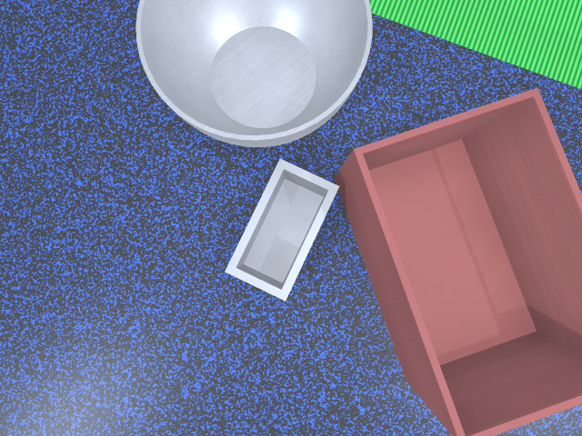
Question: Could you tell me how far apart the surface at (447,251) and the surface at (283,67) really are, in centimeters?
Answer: About 24.2 centimetres

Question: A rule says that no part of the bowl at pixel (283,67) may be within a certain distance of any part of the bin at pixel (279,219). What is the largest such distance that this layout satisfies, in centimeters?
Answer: About 1.1 centimetres

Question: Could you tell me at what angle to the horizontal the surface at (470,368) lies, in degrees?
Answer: About 90 degrees

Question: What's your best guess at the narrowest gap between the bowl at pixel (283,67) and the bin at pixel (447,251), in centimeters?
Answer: About 3.4 centimetres

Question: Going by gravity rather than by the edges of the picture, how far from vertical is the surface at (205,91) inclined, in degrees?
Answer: About 44 degrees

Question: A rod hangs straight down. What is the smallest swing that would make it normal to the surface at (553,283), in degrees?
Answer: About 90 degrees

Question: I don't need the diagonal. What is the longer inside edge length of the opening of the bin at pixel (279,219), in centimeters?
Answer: About 9.1 centimetres

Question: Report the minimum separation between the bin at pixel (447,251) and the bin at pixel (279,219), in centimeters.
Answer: About 0.7 centimetres

